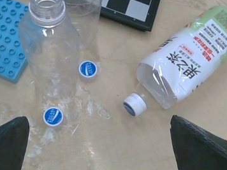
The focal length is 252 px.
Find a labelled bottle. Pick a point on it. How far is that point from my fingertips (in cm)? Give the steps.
Where the fingertips would meet: pixel (98, 122), depth ≈ 14.9 cm
Labelled bottle: pixel (192, 56), depth ≈ 35.7 cm
Ahead = object depth - fingertip depth = 35.7 - 14.9 = 20.8 cm
Right of the fingertips ≈ 13.1 cm
Down from the fingertips ≈ -6.8 cm
Straight-line distance = sqrt(ahead^2 + right^2 + down^2) = sqrt(20.8^2 + 13.1^2 + (-6.8)^2) = 25.5 cm
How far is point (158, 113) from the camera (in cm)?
40.2
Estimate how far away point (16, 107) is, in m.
0.376
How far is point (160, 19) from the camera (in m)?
0.460
